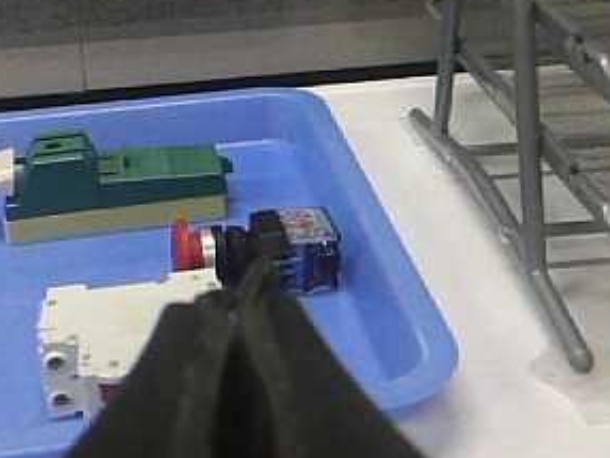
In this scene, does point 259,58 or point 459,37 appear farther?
point 259,58

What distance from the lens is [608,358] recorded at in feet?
1.492

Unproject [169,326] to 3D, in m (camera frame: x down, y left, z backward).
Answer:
(0.010, 0.014, -0.112)

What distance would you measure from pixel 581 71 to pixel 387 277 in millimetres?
119

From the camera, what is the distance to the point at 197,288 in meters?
0.440

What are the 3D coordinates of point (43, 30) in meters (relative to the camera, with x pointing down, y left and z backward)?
(-0.136, 0.180, -0.703)

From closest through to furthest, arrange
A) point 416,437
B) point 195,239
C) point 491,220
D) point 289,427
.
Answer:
point 289,427, point 416,437, point 195,239, point 491,220

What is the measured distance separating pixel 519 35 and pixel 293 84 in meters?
0.312

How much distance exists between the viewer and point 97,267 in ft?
1.731

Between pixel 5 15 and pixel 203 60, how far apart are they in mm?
141

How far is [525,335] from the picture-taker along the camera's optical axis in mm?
472

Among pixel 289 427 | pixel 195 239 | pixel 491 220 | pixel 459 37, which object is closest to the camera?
pixel 289 427

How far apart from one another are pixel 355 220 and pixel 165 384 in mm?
418

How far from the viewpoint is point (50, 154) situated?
53.8cm

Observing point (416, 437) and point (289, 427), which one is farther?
point (416, 437)

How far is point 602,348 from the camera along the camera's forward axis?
46.2 centimetres

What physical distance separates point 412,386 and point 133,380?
302 mm

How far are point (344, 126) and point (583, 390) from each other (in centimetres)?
28.7

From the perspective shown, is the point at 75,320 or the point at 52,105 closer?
the point at 75,320

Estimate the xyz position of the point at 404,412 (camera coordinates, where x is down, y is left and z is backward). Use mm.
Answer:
(66, -36, -395)

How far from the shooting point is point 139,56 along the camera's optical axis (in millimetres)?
724

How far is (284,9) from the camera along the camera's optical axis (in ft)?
2.357

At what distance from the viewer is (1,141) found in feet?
2.059
